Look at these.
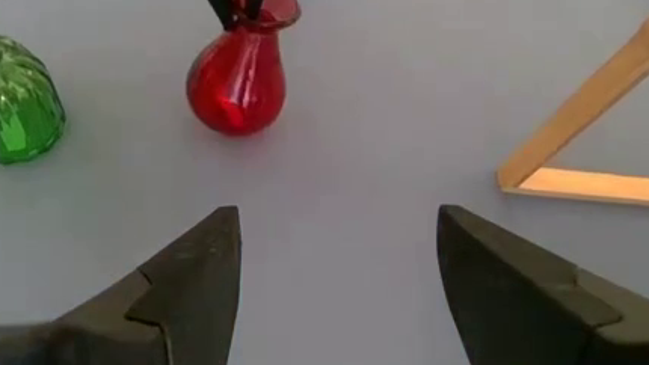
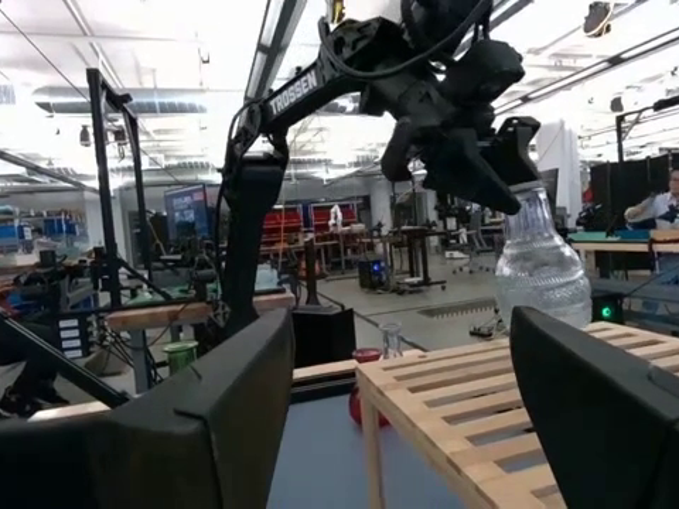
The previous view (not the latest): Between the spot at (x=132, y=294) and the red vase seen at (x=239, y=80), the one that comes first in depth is the spot at (x=132, y=294).
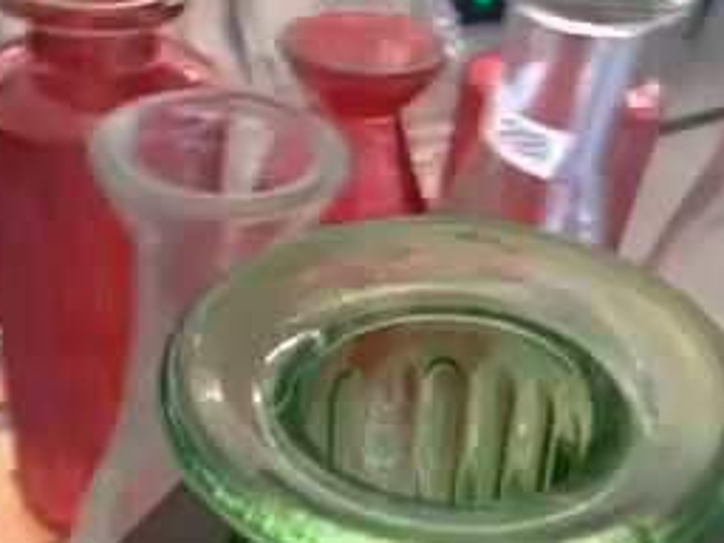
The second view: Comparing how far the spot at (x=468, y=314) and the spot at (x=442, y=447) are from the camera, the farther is the spot at (x=468, y=314).
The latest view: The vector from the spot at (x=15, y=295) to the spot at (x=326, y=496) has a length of thirteen centimetres.
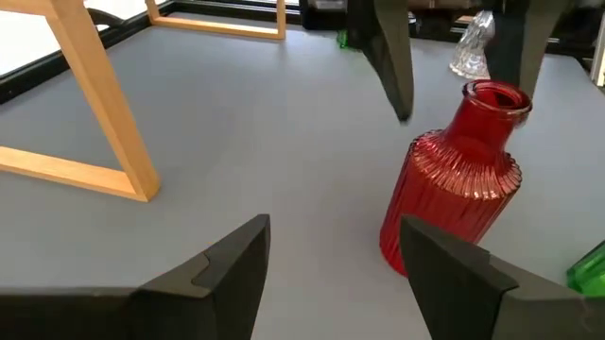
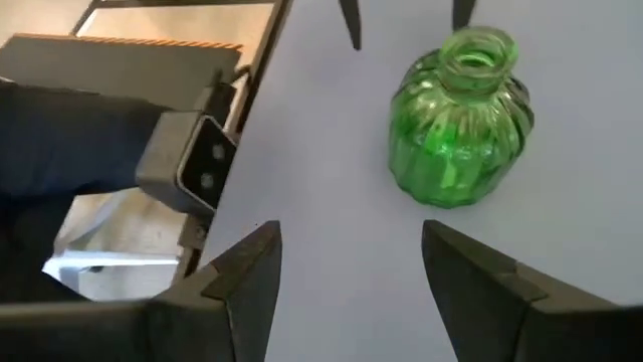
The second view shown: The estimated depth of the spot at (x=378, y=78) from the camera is forty-six centimetres.
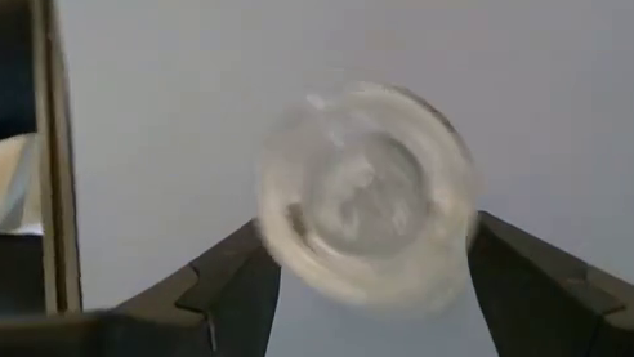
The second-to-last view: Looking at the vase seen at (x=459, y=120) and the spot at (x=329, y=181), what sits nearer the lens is the vase seen at (x=459, y=120).
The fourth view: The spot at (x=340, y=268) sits twenty-one centimetres from the camera.
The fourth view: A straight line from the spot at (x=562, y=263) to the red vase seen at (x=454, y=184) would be fifteen centimetres long.
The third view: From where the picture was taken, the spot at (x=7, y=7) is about sixteen centimetres away.
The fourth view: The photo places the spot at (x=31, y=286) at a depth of nineteen centimetres.
